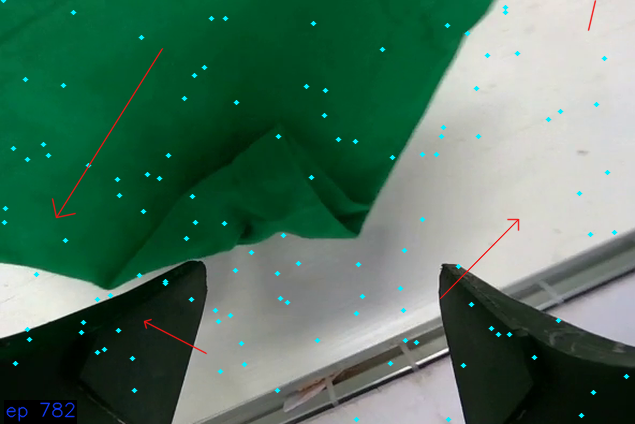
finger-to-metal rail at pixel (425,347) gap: 13 centimeters
